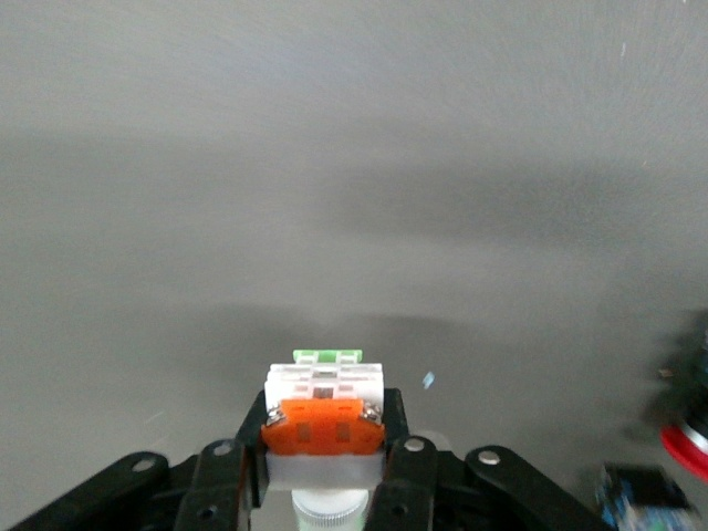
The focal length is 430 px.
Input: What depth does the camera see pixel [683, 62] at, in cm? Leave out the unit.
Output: 15.4
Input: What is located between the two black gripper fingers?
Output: A white and orange component with small green parts is between the gripper fingers.
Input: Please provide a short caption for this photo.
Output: Robotic gripper holding a small component above a grey surface
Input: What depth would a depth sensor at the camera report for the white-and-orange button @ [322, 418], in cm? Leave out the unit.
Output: 12.3
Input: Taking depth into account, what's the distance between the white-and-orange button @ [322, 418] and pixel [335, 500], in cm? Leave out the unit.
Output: 3.4
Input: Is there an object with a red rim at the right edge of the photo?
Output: Yes, an object with a red rim is partly visible at the right edge.
